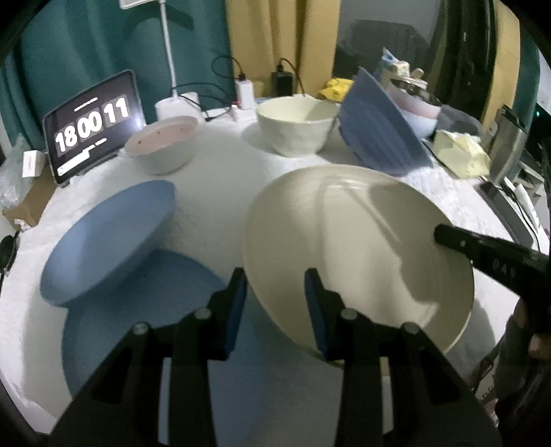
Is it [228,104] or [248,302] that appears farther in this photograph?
[228,104]

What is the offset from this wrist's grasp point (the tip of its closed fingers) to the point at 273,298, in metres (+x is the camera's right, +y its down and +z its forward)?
(0.000, 0.015, -0.001)

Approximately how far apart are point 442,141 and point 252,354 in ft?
1.391

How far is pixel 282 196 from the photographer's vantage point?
0.189 meters

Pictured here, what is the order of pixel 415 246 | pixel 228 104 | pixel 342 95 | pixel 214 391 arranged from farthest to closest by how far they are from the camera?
1. pixel 228 104
2. pixel 342 95
3. pixel 415 246
4. pixel 214 391

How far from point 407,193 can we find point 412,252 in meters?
0.065

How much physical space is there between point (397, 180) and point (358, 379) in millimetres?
207

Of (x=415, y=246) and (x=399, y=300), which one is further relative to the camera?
(x=415, y=246)

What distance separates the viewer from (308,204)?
20.1 centimetres

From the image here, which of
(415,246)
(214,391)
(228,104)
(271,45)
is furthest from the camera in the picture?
(228,104)

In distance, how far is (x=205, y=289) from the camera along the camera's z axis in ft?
0.520

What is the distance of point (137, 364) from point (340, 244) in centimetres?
17.3

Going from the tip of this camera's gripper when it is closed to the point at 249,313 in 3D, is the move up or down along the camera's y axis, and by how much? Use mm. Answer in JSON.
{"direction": "down", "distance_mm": 39}

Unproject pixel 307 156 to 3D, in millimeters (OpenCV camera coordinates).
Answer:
(48, -96, 297)

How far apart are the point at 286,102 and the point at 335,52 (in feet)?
1.695

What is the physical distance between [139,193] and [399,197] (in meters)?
0.295

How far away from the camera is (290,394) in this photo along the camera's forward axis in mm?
114

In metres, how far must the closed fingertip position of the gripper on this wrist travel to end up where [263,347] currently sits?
0.061

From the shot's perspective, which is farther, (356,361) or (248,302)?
(248,302)

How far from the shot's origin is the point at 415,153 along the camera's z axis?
7.21 inches

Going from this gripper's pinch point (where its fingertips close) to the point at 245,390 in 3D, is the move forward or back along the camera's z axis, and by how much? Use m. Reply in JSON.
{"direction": "back", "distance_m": 0.022}

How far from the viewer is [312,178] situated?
0.700 feet

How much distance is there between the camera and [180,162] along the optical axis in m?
0.274

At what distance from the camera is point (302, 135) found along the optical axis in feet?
0.828

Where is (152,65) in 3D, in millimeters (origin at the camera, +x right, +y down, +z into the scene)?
(-253, -327, 294)

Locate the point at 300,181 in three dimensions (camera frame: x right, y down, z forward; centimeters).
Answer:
(2.7, -4.0, 20.7)

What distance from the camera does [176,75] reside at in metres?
0.343
